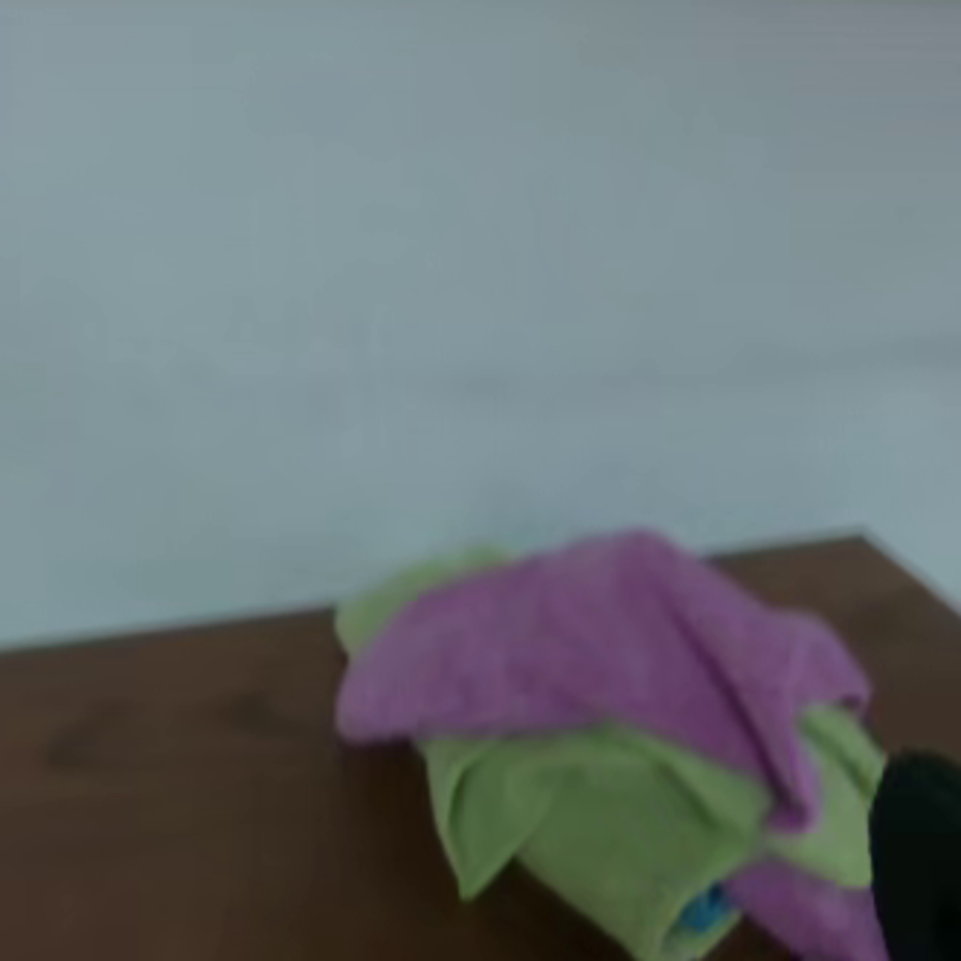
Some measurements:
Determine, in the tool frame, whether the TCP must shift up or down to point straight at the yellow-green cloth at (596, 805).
Down
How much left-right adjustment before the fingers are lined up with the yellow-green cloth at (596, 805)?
Right by 7.6 centimetres
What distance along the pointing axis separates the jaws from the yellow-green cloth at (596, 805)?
Approximately 22.5 centimetres
